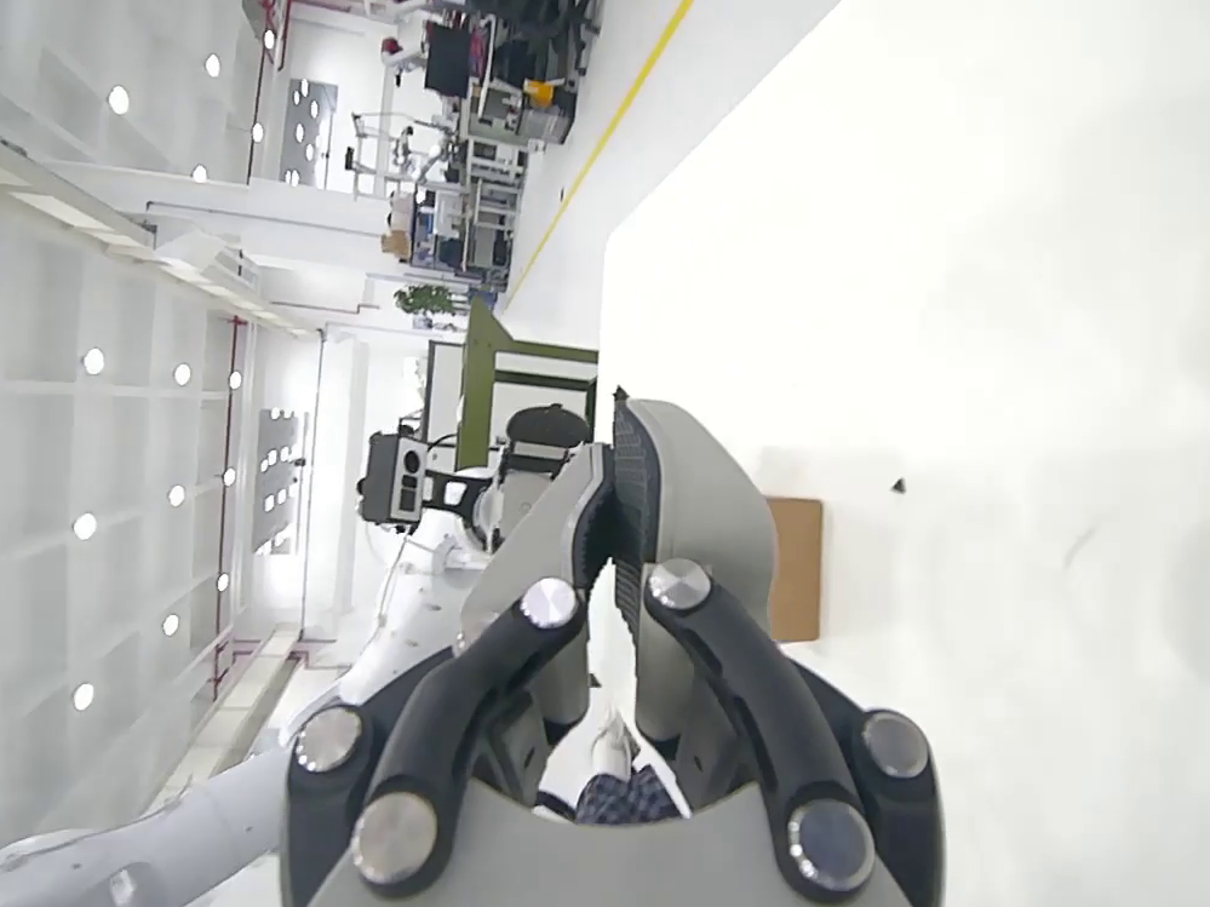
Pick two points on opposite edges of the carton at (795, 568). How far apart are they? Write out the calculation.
Physical size ≈ 8.3 cm
Edge pixels: (795, 498), (795, 642)
Size in pixels = 642 − 498 = 144 px
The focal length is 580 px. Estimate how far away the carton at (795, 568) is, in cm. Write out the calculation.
Depth = focal length × physical size / size in pixels = 580 × 8.3 / 144 = 33.4 cm
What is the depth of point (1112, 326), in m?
0.19
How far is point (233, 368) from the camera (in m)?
6.38
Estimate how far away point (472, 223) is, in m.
4.76
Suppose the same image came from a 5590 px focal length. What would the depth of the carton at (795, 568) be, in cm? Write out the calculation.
Depth = focal length × physical size / size in pixels = 5590 × 8.3 / 144 = 322.2 cm
